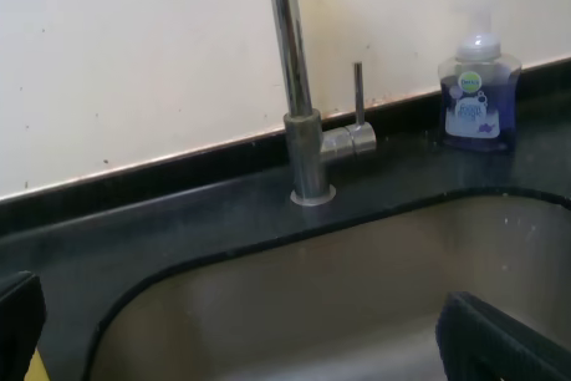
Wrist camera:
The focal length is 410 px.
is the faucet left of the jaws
No.
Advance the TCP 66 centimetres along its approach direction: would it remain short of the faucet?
No.
